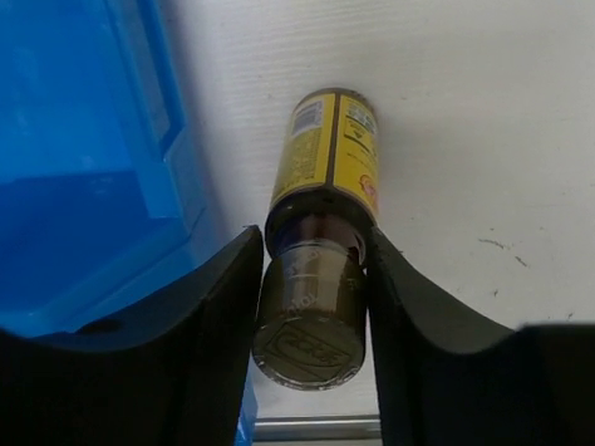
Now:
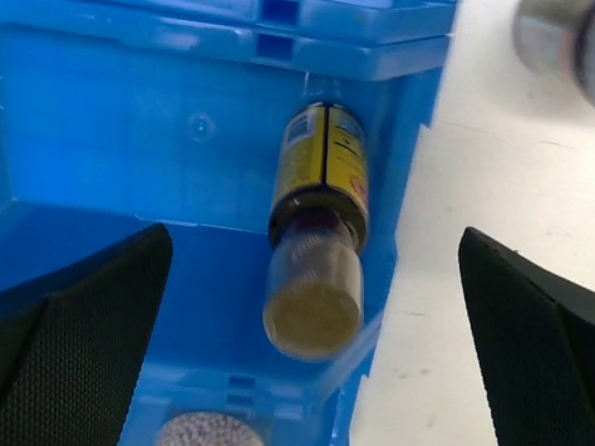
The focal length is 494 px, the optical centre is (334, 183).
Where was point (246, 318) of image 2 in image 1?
out of view
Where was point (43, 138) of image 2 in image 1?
out of view
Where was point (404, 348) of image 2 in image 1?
hidden
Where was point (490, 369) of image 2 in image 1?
on the gripper
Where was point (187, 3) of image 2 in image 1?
out of view
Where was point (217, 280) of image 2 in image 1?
out of view
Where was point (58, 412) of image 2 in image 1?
on the gripper
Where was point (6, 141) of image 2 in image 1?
out of view
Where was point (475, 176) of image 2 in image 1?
[284, 47]
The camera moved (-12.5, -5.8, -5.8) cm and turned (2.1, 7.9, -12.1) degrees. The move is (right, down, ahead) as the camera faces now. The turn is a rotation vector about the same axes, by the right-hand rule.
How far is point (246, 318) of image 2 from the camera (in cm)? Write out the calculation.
In image 1: out of view, so can't triangulate
Depth ≈ 23.5 cm
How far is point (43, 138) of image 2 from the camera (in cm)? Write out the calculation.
In image 1: out of view, so can't triangulate
Depth ≈ 27.7 cm
